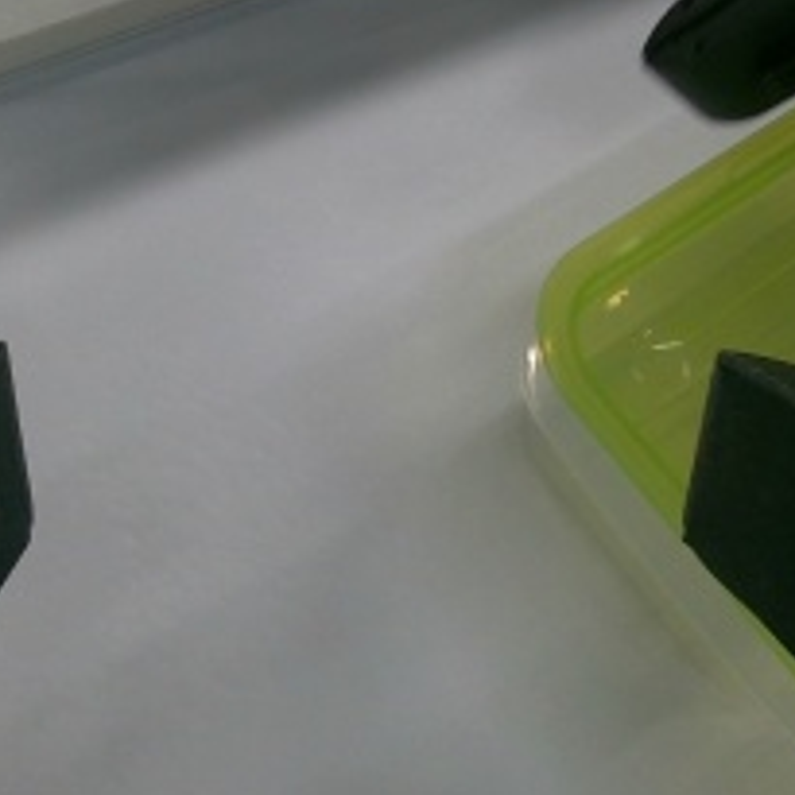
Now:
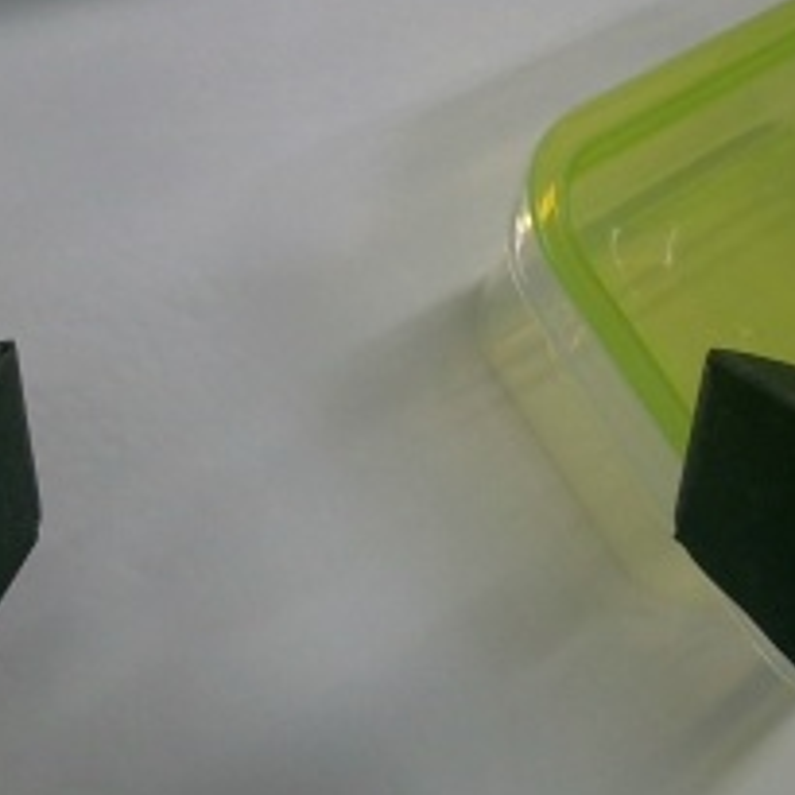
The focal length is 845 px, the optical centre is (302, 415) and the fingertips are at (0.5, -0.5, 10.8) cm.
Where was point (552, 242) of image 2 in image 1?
[563, 372]
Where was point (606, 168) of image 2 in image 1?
[618, 293]
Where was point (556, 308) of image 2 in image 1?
[574, 433]
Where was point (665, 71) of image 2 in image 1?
[668, 197]
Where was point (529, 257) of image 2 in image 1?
[541, 386]
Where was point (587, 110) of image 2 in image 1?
[595, 241]
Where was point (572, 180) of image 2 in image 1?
[578, 312]
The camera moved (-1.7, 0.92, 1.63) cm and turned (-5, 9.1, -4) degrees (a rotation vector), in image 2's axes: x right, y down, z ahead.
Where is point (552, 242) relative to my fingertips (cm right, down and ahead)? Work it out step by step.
Match in image 1: (563, 372)
Lens distortion: small
Without the rotation = (563, 372) rotated by (5, -9.1, 4) degrees = (428, 314)
Disparity in x = 428 - 552 = -124 px
Pixels from centre = 428 - 302 = 126 px
Depth = (focal length × move right - pixels from centre × move ahead) / disparity = (845 × (-1.7) - 126 × 1.63) / (-124) = (-1436.5 - 205.38) / (-124) = -1641.88 / (-124) = 13.2 cm
Right of the camera = (x - centre x) × depth / focal length = (552 - 302) × 13.2 / 845 = 3.9 cm
Down from the camera = (y - centre y) × depth / focal length = (242 - 415) × 13.2 / 845 = -2.7 cm
Offset = (right, down, depth) - fingertips = (3.9, -2.7, 13.2) - (0.5, -0.5, 10.8) = (3.4, -2.2, 2.4) cm
Would the fingertips close on that exact spot? no
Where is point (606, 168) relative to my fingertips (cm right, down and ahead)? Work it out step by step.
Match in image 1: (618, 293)
Lens distortion: small
Without the rotation = (618, 293) rotated by (5, -9.1, 4) degrees = (486, 241)
Disparity in x = 486 - 606 = -120 px
Pixels from centre = 486 - 302 = 184 px
Depth = (focal length × move right - pixels from centre × move ahead) / disparity = (845 × (-1.7) - 184 × 1.63) / (-120) = (-1436.5 - 299.92) / (-120) = -1736.42 / (-120) = 14.5 cm
Right of the camera = (x - centre x) × depth / focal length = (606 - 302) × 14.5 / 845 = 5.2 cm
Down from the camera = (y - centre y) × depth / focal length = (168 - 415) × 14.5 / 845 = -4.2 cm
Offset = (right, down, depth) - fingertips = (5.2, -4.2, 14.5) - (0.5, -0.5, 10.8) = (4.7, -3.7, 3.7) cm
Would the fingertips close on that exact spot? no
